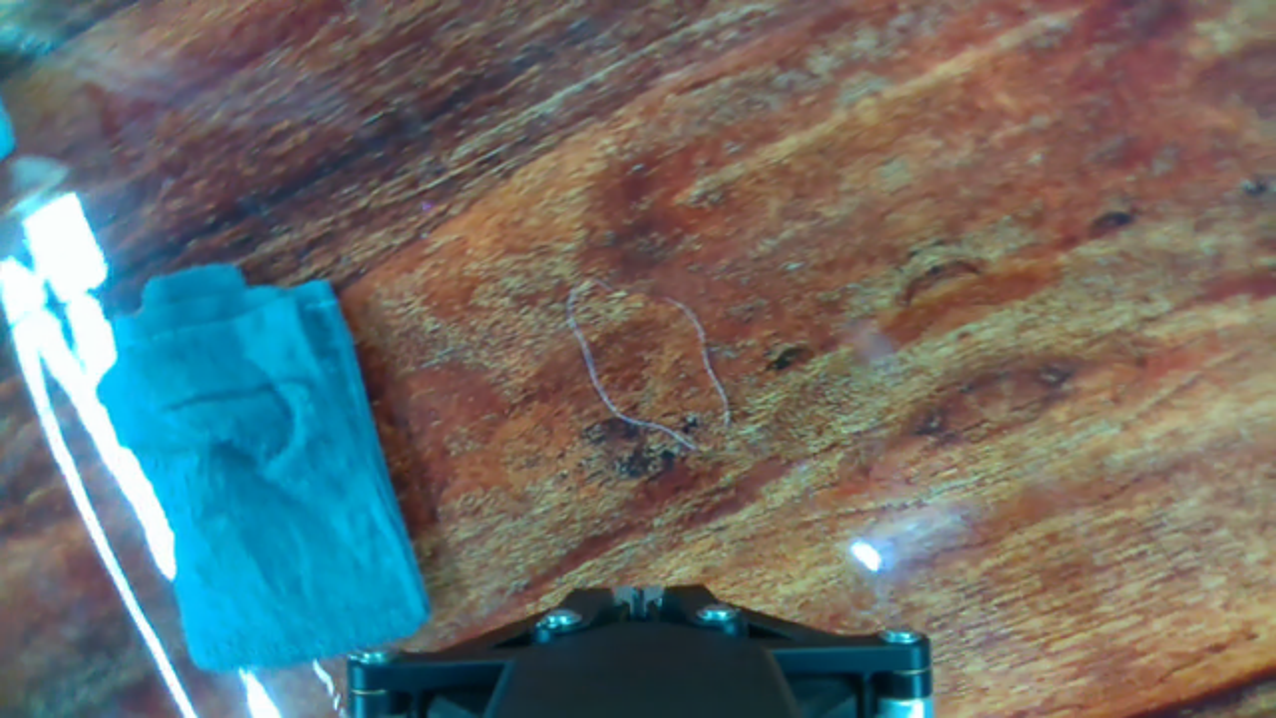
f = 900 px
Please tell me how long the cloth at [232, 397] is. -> Somewhere around 20.1 centimetres.
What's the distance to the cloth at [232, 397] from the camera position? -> That's 42.9 centimetres.
